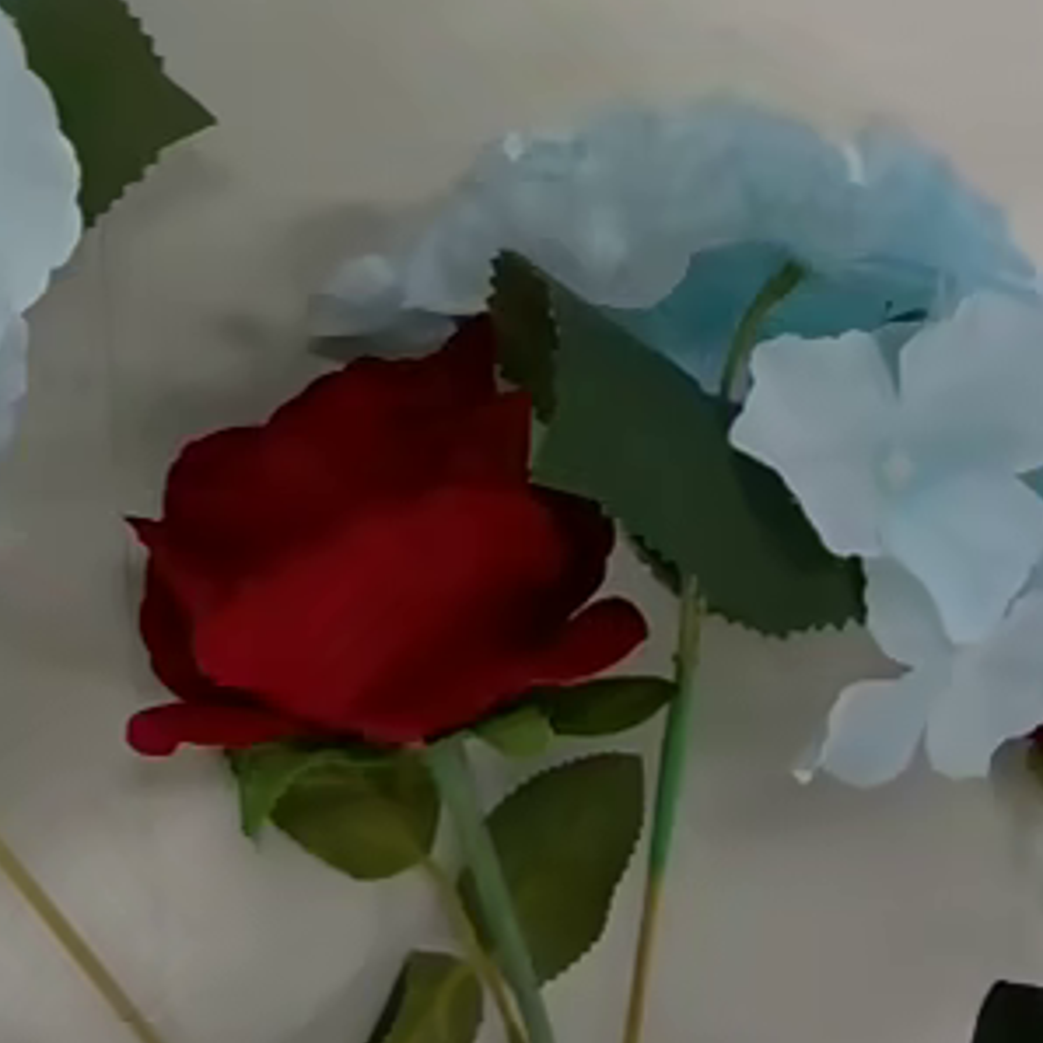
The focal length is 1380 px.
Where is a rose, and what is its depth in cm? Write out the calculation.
Location: (365, 540)
Endpoints: (290, 404), (410, 744)
Span in the image = √((410 - 290)² + (744 - 404)²) = 361 px
Actual span ≈ 5.9 cm
Depth = focal length · actual span / span in the image = 1380 · 5.9 / 361 = 22.6 cm
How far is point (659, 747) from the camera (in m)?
0.314
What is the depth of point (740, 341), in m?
0.245
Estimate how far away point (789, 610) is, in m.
0.210
